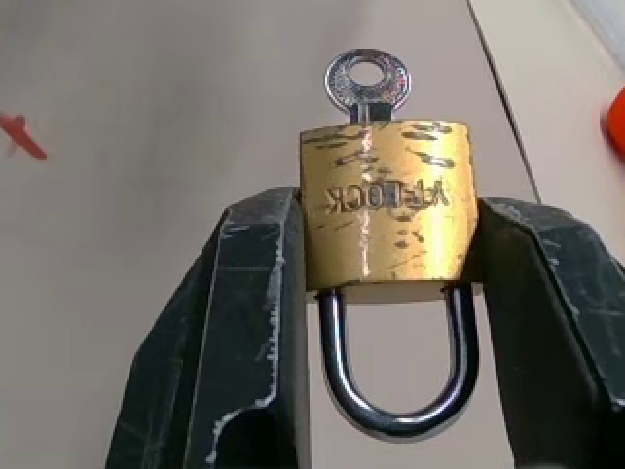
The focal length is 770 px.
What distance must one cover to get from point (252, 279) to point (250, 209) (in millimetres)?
22

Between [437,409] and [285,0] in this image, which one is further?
[285,0]

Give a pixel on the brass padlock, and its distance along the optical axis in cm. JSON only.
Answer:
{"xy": [390, 203], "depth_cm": 9.7}

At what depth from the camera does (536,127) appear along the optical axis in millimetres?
343

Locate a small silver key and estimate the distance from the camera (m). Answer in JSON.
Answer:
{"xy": [367, 76], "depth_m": 0.113}

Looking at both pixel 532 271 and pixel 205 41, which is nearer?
pixel 532 271

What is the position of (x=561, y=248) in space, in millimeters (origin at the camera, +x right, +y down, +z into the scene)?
(27, 1, 81)

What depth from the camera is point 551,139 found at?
347mm

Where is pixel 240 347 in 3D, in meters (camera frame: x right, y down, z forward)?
(-0.006, 0.010, 0.068)

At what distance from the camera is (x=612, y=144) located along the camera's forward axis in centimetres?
37.8

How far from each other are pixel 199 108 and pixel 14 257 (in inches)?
2.90

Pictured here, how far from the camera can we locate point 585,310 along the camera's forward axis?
0.071 m

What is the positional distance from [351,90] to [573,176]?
25.8 cm

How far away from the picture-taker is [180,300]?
7.7 cm

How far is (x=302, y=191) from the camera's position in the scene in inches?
4.10

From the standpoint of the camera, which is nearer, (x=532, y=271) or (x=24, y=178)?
(x=532, y=271)

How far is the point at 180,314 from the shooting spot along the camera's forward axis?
7.4 cm

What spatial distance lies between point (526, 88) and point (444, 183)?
27.0cm

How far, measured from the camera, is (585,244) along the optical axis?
0.082 meters
